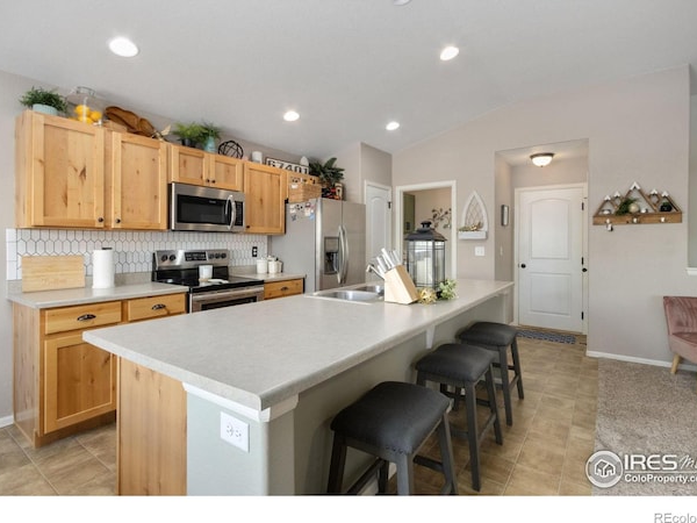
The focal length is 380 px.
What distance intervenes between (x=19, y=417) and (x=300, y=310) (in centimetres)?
225

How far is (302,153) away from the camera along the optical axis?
189 inches

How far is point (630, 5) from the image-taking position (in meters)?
2.79

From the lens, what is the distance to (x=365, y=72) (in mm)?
3377

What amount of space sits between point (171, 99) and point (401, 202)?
130 inches

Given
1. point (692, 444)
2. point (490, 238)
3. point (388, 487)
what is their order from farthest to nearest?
point (490, 238) → point (692, 444) → point (388, 487)

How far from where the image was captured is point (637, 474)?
2.02m

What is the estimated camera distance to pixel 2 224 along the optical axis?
264cm

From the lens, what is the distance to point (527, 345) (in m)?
4.51

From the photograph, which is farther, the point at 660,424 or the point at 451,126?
the point at 451,126

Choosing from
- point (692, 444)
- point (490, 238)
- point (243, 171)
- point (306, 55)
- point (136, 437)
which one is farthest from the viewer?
point (490, 238)

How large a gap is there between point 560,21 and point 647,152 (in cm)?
174

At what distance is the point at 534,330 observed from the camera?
5.29 meters

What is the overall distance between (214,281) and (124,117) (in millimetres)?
1495

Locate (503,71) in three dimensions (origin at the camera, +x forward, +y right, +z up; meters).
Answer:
(3.71, 1.54, 1.88)

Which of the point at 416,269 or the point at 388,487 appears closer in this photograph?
the point at 388,487

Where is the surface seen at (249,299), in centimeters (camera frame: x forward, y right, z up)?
(349, -91, -35)

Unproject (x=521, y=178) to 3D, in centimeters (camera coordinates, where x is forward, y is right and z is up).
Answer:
(550, 254, 122)

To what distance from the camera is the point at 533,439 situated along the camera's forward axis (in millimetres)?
2379

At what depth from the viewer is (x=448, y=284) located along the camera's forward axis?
2.25 metres

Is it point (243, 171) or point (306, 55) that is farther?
point (243, 171)

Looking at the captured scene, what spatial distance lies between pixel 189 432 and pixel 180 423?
0.18 m

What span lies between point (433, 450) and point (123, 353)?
71.4 inches
